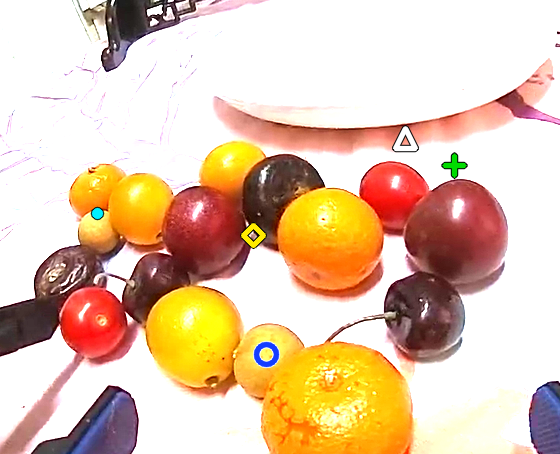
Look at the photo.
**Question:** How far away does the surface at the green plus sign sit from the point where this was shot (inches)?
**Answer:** Its depth is about 8.9 inches.

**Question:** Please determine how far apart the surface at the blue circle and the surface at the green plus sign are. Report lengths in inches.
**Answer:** Around 5.5 inches, point to point.

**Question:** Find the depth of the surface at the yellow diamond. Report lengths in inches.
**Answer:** Close to 8.9 inches.

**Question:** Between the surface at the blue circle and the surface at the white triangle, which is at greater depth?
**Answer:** The surface at the white triangle is deeper.

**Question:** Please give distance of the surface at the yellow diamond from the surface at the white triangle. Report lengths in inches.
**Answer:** They're about 4.0 inches apart.

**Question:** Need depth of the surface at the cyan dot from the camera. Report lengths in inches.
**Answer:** That's 9.5 inches.

